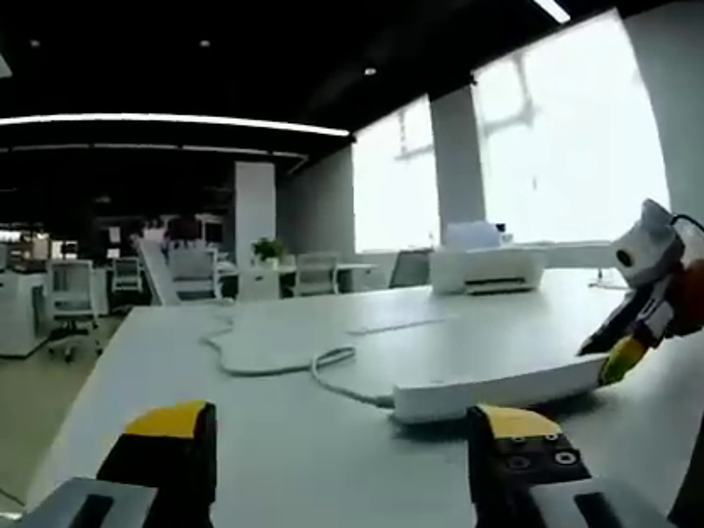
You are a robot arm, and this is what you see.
| the strip at x=498, y=388 z-depth | 0.26 metres. |
| the surface at x=547, y=134 z distance from camera | 2.41 metres. |
| the white desk at x=278, y=515 observed depth | 0.16 metres. |
| greater camera distance (the surface at x=210, y=214, the surface at x=168, y=337) | The surface at x=210, y=214. |
| the surface at x=295, y=242 depth value | 6.42 metres. |
| depth to the surface at x=227, y=217 | 5.67 metres. |
| Euclidean distance the white desk at x=278, y=515 to the surface at x=227, y=217 | 5.94 metres. |
| nearest pick (the surface at x=533, y=280, the surface at x=545, y=82) | The surface at x=533, y=280. |
